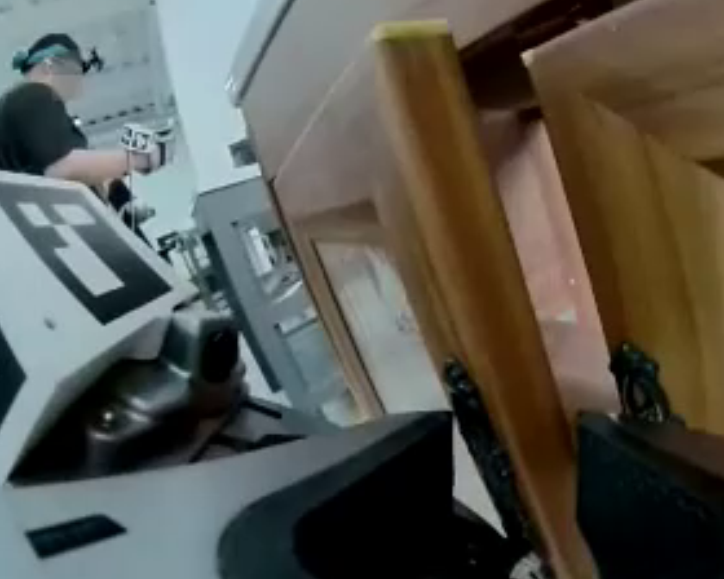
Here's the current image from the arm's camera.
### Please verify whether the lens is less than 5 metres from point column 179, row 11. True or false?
true

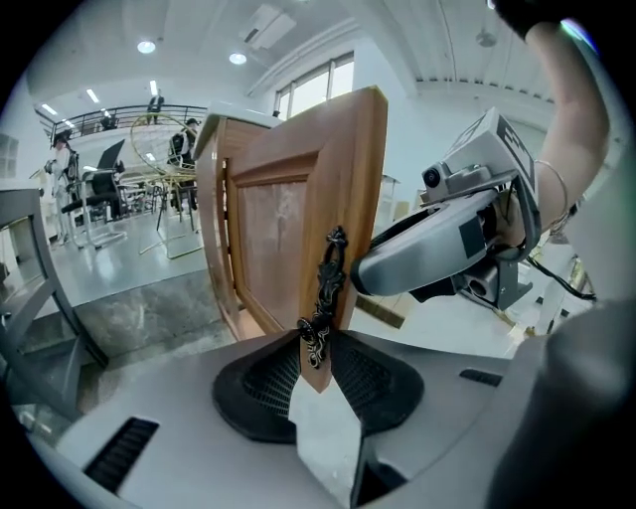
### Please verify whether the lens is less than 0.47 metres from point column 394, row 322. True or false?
false

